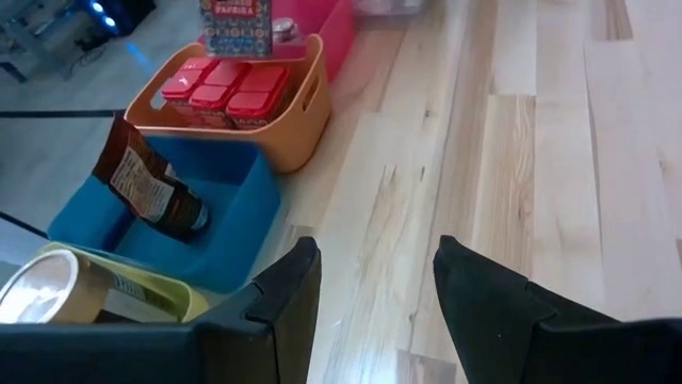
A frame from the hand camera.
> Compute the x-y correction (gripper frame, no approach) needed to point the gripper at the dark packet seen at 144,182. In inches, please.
left by 7.2, down by 1.4
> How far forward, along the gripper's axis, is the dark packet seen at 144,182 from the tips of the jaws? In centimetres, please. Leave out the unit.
18.7
